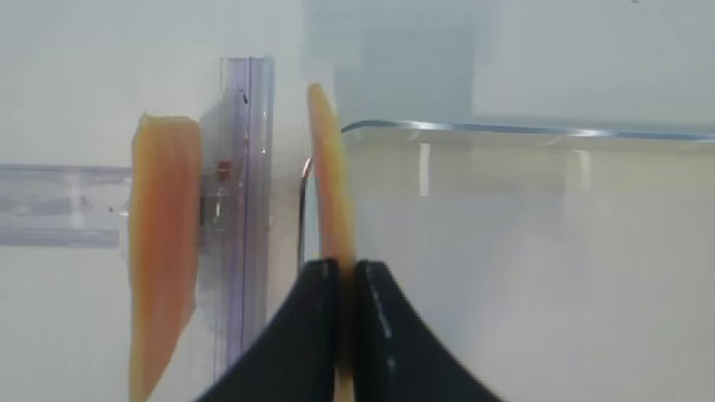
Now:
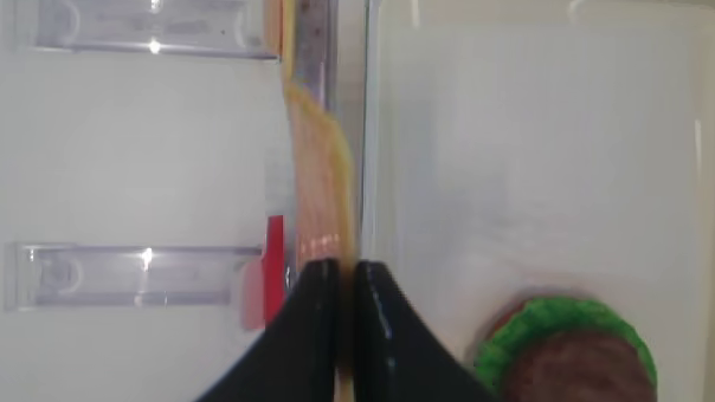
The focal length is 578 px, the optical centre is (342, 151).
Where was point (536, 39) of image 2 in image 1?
[538, 209]
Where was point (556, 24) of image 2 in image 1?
[566, 189]
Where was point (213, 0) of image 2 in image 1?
[96, 167]
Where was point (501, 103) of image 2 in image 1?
[487, 293]
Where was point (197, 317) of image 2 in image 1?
out of view
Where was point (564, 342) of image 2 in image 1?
out of view
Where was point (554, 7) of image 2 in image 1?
[563, 167]
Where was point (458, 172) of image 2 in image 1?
hidden
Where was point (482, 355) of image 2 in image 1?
out of view
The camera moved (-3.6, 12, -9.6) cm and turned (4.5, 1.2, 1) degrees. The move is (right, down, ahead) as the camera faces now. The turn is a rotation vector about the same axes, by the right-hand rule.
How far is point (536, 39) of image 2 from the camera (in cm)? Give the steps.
In image 1: (538, 209)
Lens distortion: small
Corrected for the turn = (538, 209) rotated by (-4.5, -1.2, -1) degrees = (528, 251)
Shift in y = 251 − 39 = 212 px
Pixels from centre = 251 − 151 = 100 px
Depth = (focal length × move down − pixels from centre × move ahead) ÷ shift = (578 × 12 − 100 × (-9.6)) ÷ 212 = (6936 − (-960)) ÷ 212 = 7896 ÷ 212 = 37.2 cm
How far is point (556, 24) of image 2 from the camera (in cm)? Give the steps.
In image 1: (566, 189)
Lens distortion: small
Corrected for the turn = (566, 189) rotated by (-4.5, -1.2, -1) degrees = (555, 231)
Shift in y = 231 − 24 = 207 px
Pixels from centre = 231 − 151 = 80 px
Depth = (focal length × move down − pixels from centre × move ahead) ÷ shift = (578 × 12 − 80 × (-9.6)) ÷ 207 = (6936 − (-768)) ÷ 207 = 7704 ÷ 207 = 37.2 cm
